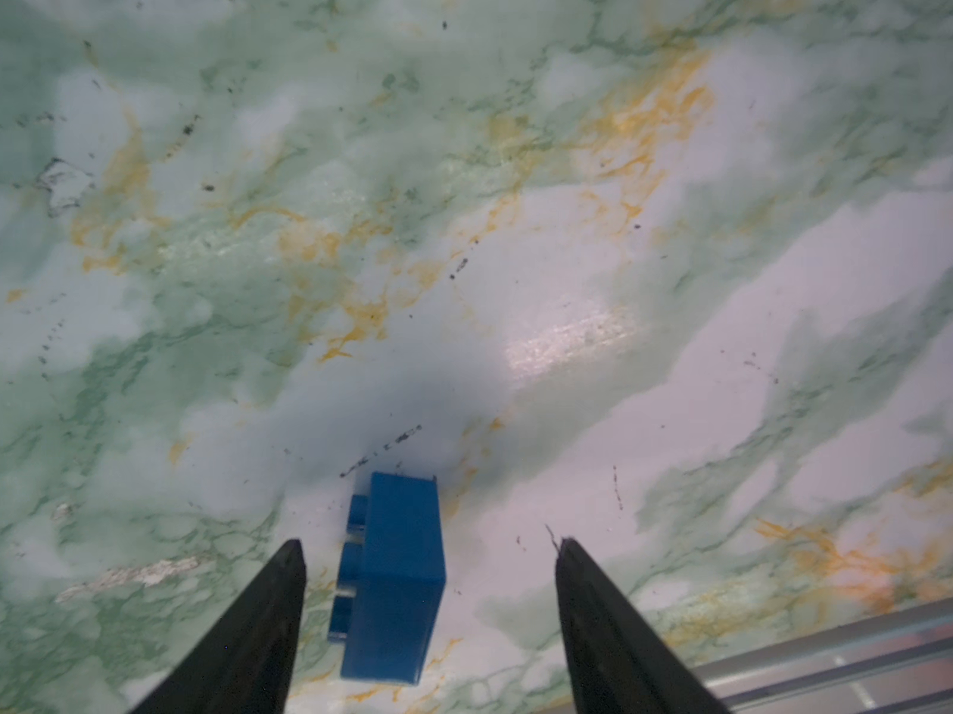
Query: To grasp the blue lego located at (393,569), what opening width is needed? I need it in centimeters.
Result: 2.4
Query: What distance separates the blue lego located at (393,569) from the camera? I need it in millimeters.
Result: 88
